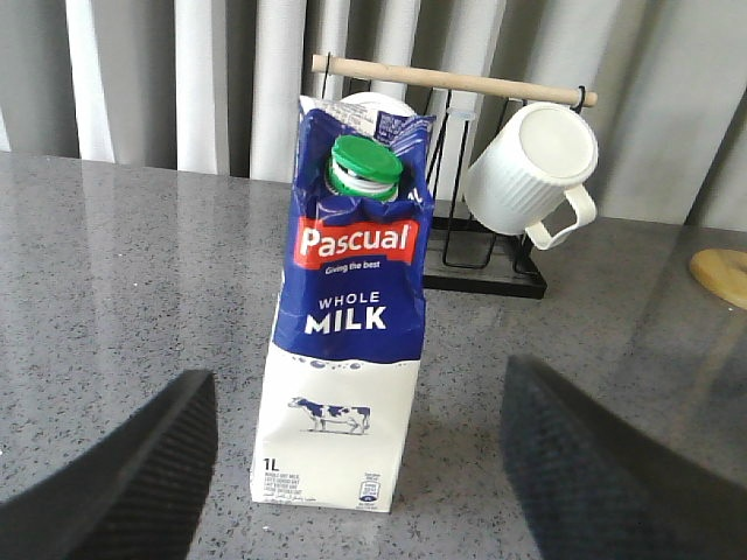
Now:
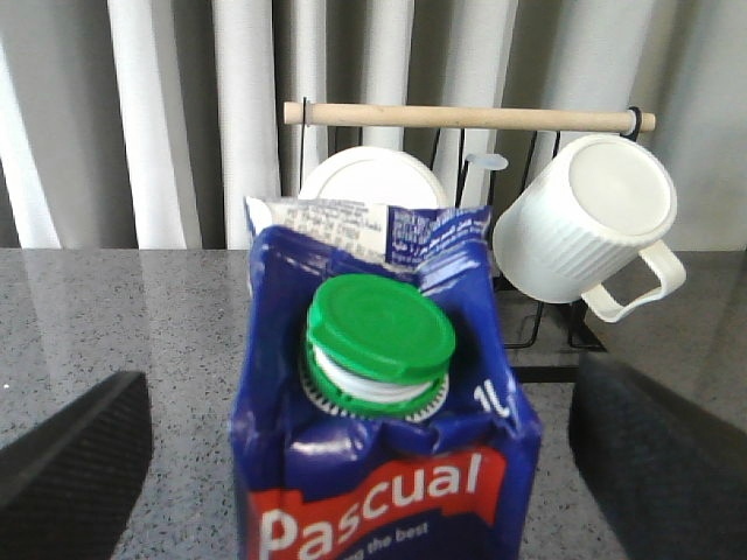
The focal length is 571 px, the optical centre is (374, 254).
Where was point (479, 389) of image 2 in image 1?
[410, 193]
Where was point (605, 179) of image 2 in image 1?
[546, 135]
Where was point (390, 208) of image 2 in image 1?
[379, 111]
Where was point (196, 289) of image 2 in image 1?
[226, 205]
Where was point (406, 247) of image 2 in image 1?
[386, 134]
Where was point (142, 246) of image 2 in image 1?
[182, 168]
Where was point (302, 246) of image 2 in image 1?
[329, 122]
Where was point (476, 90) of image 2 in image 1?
[468, 64]
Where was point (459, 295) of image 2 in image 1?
[409, 156]
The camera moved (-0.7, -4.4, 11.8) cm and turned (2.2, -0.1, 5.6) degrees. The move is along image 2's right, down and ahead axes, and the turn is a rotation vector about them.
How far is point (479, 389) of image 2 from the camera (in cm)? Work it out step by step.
Same point in image 1: (410, 193)
Lens distortion: small
Corrected for the turn = (410, 193) rotated by (-2.2, 0.1, -5.6) degrees = (406, 212)
Parallax in y = 212 - 389 = -177 px
Pixels from centre = 212 - 254 = -42 px
Depth = (focal length * move down - pixels from centre * move ahead) / parallax = (571 * (-4.4) - (-42) * 11.8) / (-177) = (-2512.4 - (-495.6)) / (-177) = -2016.8 / (-177) = 11.4 cm
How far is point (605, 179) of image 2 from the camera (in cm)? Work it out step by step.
Same point in image 1: (546, 135)
Lens distortion: small
Corrected for the turn = (546, 135) rotated by (-2.2, 0.1, -5.6) degrees = (534, 142)
Parallax in x = 534 - 605 = -71 px
Pixels from centre = 534 - 374 = 160 px
Depth = (focal length * move right - pixels from centre * move ahead) / parallax = (571 * (-0.7) - 160 * 11.8) / (-71) = (-399.7 - 1888) / (-71) = -2287.7 / (-71) = 32.2 cm
